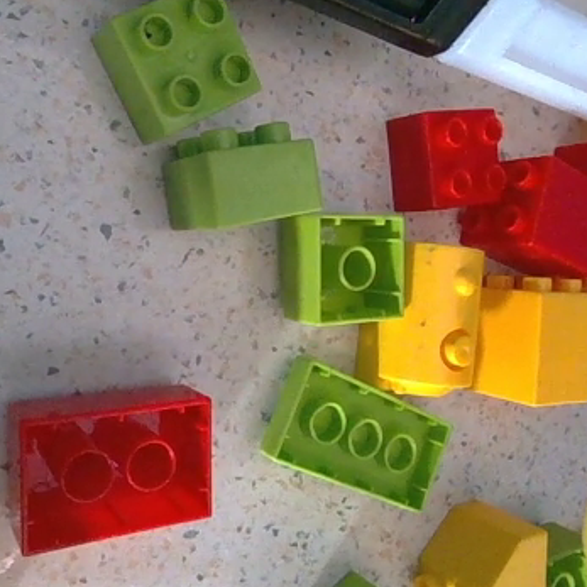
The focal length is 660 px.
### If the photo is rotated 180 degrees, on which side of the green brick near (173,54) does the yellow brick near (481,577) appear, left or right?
left

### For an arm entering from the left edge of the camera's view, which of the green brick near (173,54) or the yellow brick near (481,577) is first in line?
the green brick

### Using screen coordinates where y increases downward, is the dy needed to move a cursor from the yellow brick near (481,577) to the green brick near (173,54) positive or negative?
negative

